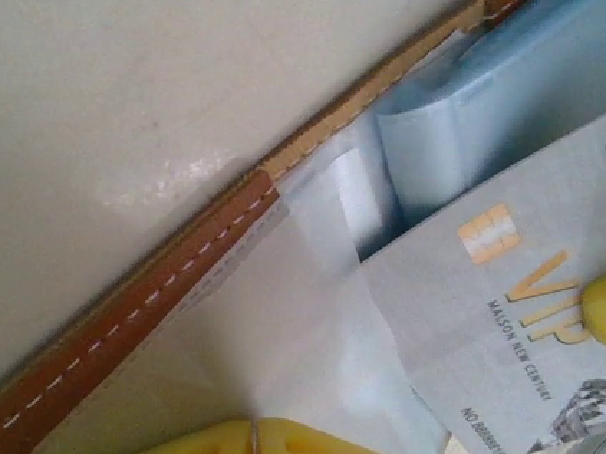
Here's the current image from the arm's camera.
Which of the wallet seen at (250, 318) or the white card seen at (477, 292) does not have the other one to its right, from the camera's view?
The white card.
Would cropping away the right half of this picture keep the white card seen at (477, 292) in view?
No.
